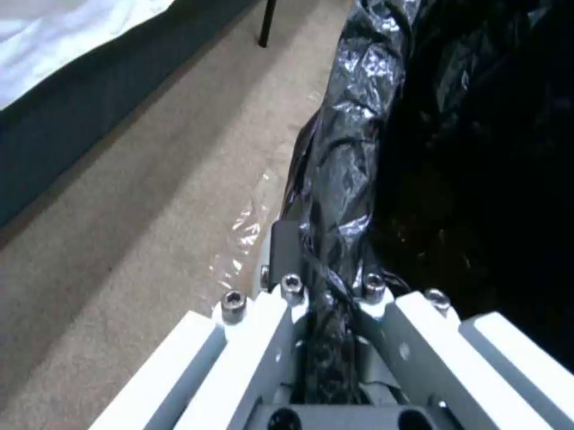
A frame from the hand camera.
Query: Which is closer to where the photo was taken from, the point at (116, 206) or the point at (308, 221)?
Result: the point at (308, 221)
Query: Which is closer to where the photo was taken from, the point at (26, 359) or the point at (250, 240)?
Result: the point at (26, 359)
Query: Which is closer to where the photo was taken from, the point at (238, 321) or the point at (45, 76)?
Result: the point at (238, 321)
